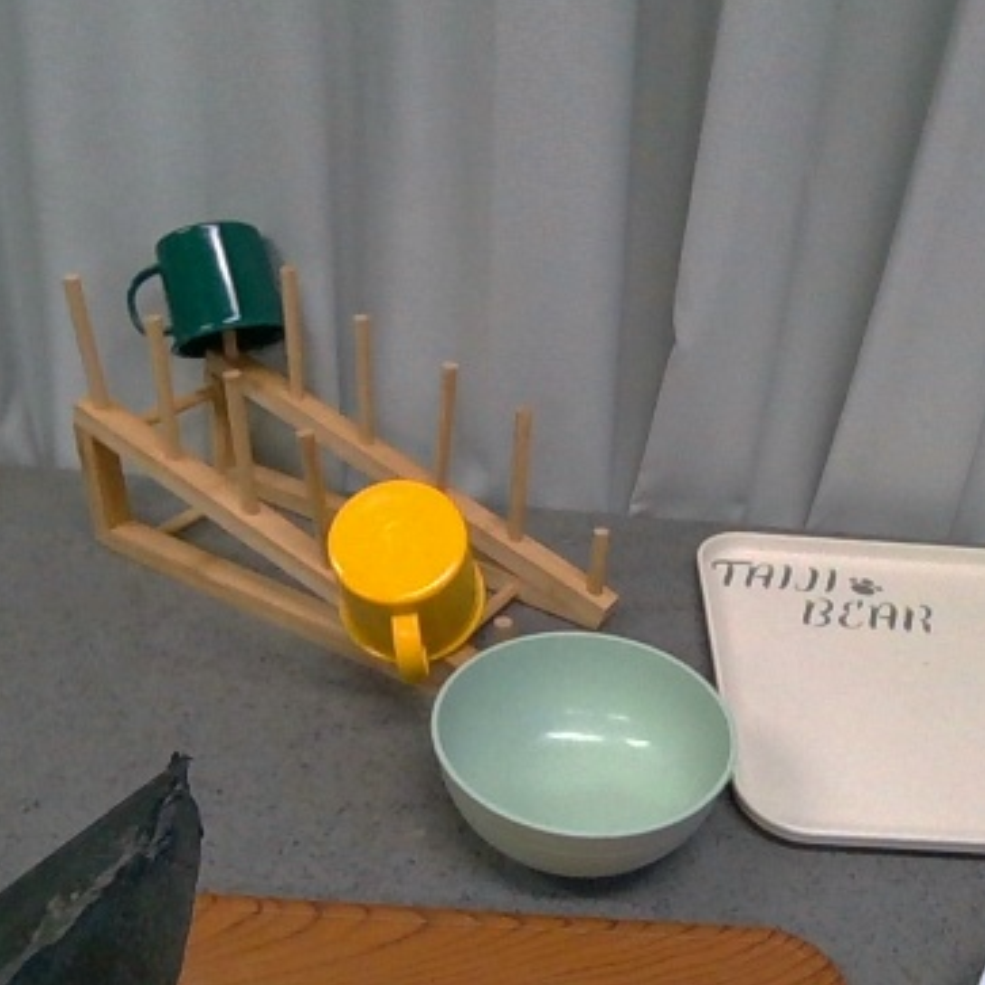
From the end effector fingertips to the pale green round bowl at (582, 744) it is 17.3 in.
